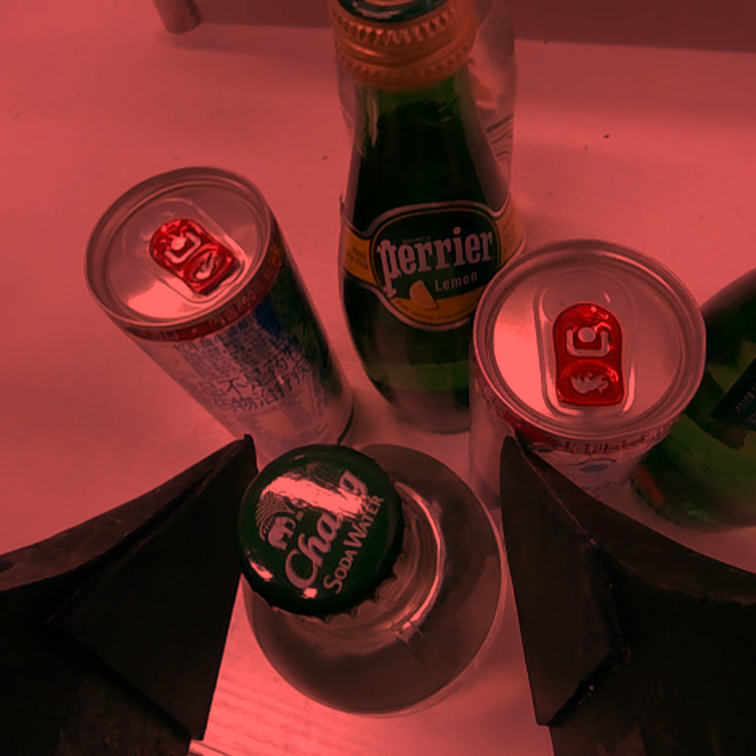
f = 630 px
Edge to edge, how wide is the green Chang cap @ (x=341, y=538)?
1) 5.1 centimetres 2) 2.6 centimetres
2

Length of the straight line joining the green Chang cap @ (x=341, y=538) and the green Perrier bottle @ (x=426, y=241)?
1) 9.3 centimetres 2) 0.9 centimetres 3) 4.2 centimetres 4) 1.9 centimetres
1

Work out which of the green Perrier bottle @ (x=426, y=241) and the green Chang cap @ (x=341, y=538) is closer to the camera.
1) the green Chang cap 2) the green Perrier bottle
1

